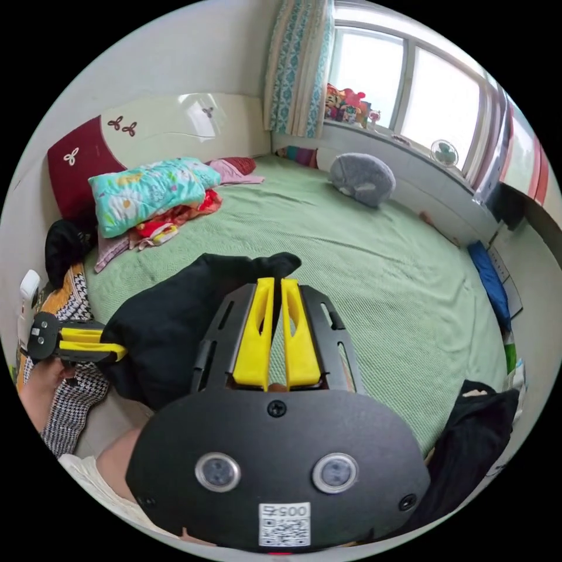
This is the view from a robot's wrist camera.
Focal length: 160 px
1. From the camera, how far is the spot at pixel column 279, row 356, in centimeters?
Roughly 30.6 cm.
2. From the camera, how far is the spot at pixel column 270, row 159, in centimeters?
Roughly 124.6 cm.
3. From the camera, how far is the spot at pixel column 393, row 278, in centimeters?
Roughly 49.0 cm.
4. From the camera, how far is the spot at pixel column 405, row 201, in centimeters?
Roughly 103.0 cm.
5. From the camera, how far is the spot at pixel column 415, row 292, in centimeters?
Roughly 45.6 cm.
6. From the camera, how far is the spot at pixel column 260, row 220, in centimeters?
Roughly 61.5 cm.
